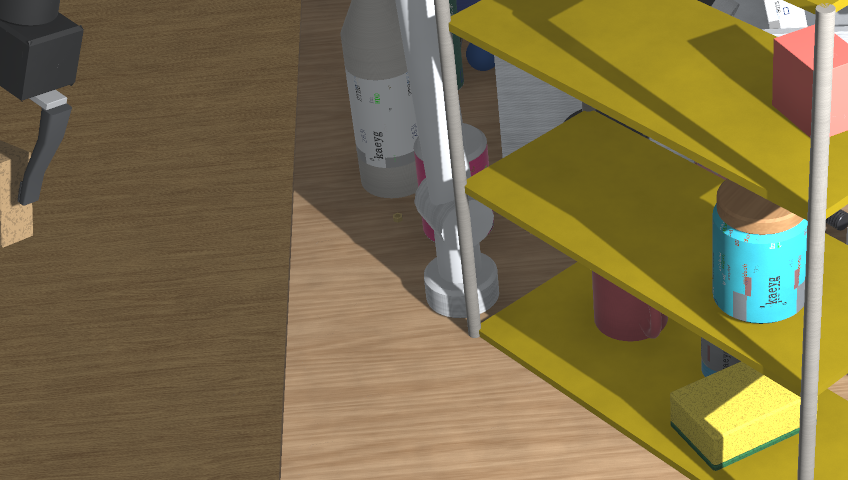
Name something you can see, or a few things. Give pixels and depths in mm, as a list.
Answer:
- sponge [734,414]: 1628 mm

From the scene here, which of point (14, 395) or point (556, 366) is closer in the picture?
point (556, 366)

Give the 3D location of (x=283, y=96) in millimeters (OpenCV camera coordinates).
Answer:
(-273, -278, 3651)

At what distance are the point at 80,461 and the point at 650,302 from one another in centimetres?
153.8

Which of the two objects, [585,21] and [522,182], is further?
[522,182]

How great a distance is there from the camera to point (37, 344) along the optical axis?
3.123 m

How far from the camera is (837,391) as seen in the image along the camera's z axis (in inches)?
67.29

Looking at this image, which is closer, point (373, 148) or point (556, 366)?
point (556, 366)

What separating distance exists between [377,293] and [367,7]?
0.287m

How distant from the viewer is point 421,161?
6.157 ft

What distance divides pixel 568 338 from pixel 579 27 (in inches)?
13.61

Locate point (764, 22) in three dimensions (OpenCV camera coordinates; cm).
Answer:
(40.0, -25.5, 220.9)

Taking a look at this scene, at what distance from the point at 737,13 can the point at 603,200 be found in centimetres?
64.4

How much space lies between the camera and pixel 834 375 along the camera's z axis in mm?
1463

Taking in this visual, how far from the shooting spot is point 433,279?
1.836 metres

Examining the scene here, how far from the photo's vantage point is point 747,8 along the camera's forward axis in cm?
223.7

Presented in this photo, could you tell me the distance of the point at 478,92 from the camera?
84.79 inches

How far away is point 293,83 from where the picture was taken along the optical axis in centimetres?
368.5
